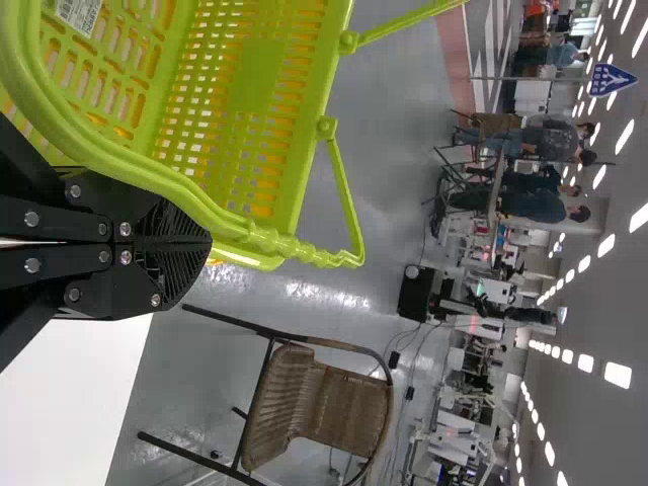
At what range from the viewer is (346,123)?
248.1cm

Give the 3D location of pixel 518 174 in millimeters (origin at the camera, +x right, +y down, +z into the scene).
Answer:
(2614, -910, 5454)

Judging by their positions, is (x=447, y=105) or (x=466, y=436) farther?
(x=466, y=436)

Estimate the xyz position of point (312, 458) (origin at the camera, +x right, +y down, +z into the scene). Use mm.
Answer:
(-123, 1667, 3030)

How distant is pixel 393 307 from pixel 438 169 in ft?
6.264

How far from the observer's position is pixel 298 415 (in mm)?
1617

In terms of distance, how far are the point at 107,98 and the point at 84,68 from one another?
3.1cm

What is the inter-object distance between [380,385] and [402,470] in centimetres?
591.4

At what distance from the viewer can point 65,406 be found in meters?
0.414

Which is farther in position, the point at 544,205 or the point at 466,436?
the point at 466,436

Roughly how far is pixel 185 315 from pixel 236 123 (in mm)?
1304

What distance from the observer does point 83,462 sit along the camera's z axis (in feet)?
1.458

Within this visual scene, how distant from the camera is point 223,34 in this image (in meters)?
0.403

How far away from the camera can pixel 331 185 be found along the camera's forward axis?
2.433 m

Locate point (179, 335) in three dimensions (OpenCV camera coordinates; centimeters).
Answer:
(-56.7, 36.3, 151.6)

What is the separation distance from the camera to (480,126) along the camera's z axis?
5147 millimetres

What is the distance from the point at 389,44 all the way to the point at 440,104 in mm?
1862

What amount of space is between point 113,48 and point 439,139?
476.2 cm

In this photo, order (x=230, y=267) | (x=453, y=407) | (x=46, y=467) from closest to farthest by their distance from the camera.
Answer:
(x=46, y=467) → (x=230, y=267) → (x=453, y=407)

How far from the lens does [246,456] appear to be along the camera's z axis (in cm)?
130.2

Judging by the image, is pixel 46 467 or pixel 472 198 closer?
pixel 46 467

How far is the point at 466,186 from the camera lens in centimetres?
543.0

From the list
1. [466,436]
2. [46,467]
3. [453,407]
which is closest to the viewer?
[46,467]
